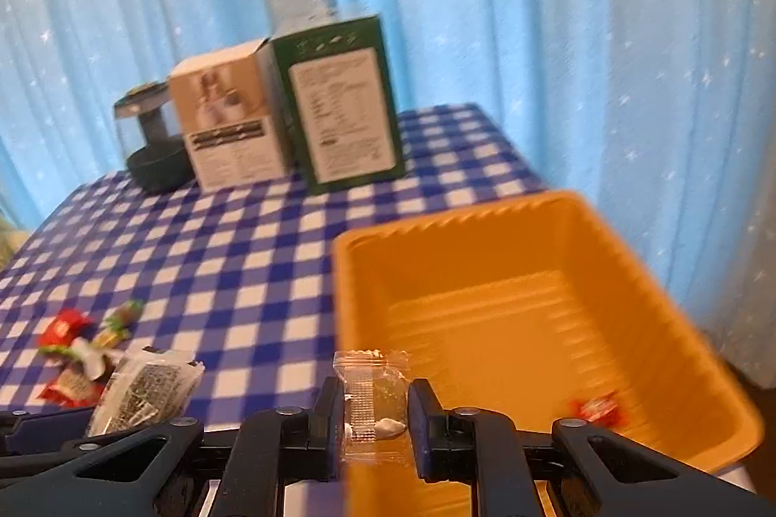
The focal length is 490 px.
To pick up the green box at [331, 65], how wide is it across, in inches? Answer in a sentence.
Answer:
The green box at [331, 65] measures 4.9 inches across.
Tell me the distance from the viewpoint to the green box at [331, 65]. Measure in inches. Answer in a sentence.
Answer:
The green box at [331, 65] appears at a camera distance of 19.7 inches.
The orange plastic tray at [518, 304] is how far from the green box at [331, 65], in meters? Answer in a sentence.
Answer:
distance from the green box at [331, 65] to the orange plastic tray at [518, 304] is roughly 0.326 meters
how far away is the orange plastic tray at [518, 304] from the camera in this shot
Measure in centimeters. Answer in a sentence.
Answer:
The range from the camera to the orange plastic tray at [518, 304] is 38.8 centimeters.
